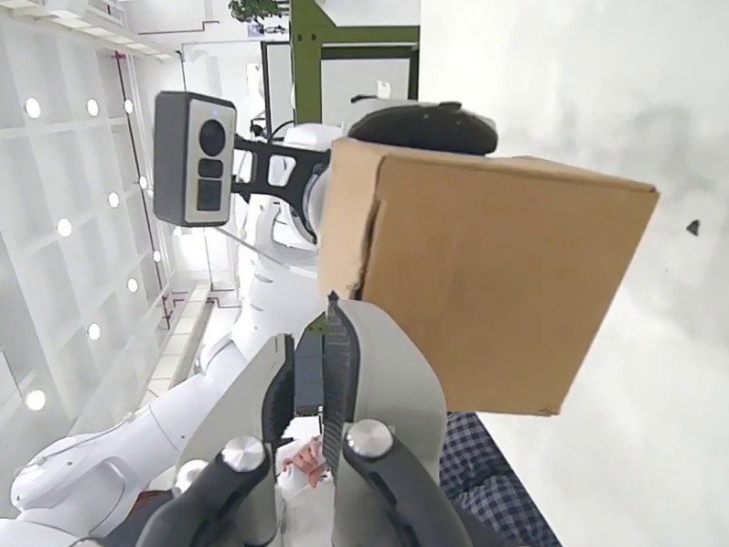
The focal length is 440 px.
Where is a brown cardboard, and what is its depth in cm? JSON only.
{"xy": [501, 263], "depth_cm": 14.0}
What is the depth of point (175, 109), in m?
0.215
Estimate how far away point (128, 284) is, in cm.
596.3
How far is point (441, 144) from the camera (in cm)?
16.3
